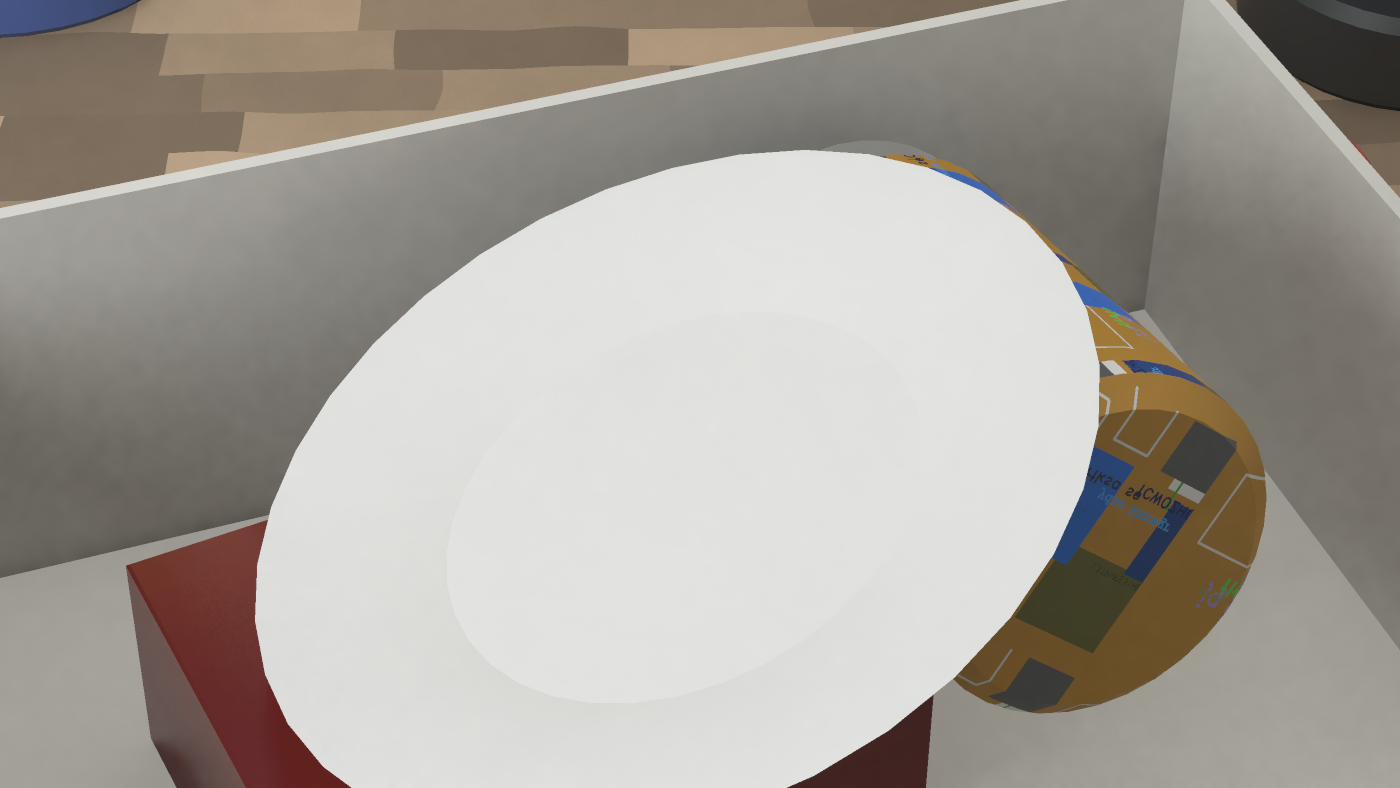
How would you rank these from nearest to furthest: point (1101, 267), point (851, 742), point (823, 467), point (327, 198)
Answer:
1. point (851, 742)
2. point (823, 467)
3. point (327, 198)
4. point (1101, 267)

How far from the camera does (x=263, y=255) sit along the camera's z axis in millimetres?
824

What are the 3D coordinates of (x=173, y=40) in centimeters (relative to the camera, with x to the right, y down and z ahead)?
(-17.3, -11.6, 105.8)

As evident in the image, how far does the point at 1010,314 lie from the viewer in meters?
0.720

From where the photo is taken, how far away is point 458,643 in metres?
0.722

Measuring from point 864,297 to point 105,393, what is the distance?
0.212 m

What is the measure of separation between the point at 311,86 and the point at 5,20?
0.104 metres

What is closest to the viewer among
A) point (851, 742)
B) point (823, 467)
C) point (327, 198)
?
point (851, 742)

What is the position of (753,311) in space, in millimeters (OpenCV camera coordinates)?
(13, -20, 763)

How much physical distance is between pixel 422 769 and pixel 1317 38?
1.534 feet

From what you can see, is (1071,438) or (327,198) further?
(327,198)

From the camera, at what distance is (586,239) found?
0.788m

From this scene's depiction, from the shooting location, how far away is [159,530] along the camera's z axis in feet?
2.853

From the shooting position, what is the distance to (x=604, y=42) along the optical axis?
3.476 feet

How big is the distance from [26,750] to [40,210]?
0.450 feet

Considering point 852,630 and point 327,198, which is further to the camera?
point 327,198

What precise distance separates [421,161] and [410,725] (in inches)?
7.09

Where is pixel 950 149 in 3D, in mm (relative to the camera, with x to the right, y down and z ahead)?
(69, -67, 885)

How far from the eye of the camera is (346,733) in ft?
2.305

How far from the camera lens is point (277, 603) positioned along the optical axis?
73.7 centimetres

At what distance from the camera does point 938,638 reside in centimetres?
66.3

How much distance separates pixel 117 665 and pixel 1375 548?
330 millimetres

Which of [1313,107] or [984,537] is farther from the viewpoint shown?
[1313,107]
